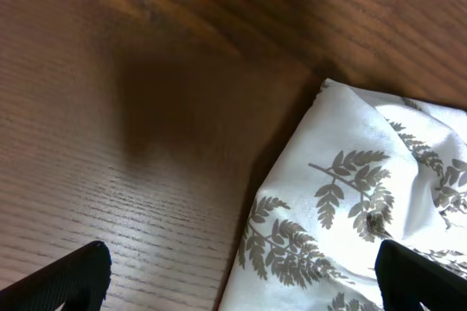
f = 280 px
**Question:** How far forward of the tool tip is the thin fabric at pixel [393, 169], along the tool axis?
(1) 118mm (2) 58mm
**Answer:** 2

**Question:** Is the thin fabric at pixel [393, 169] positioned to the left or right of the gripper in this frame?
(1) right (2) left
**Answer:** 1

